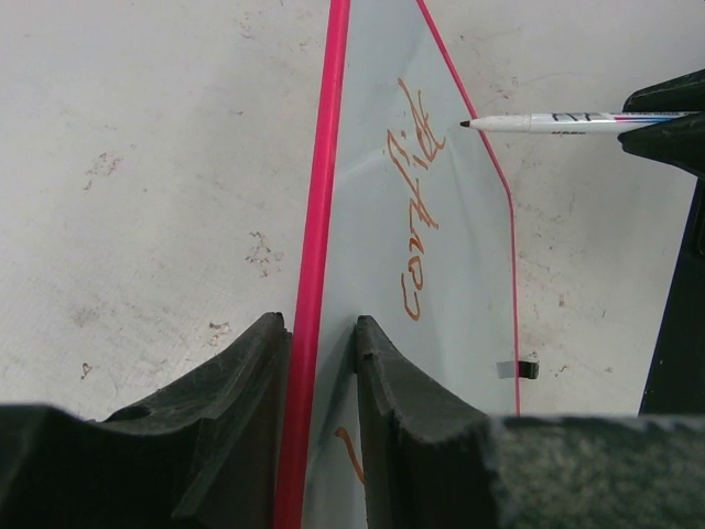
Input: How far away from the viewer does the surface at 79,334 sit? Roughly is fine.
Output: About 34 cm from the camera.
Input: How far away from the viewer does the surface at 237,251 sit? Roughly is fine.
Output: About 38 cm from the camera.
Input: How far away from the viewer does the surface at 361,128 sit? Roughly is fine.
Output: About 16 cm from the camera.
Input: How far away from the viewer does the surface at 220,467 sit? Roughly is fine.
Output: About 7 cm from the camera.
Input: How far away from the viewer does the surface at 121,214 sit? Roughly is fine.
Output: About 37 cm from the camera.
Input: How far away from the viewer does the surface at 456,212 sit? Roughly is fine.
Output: About 24 cm from the camera.
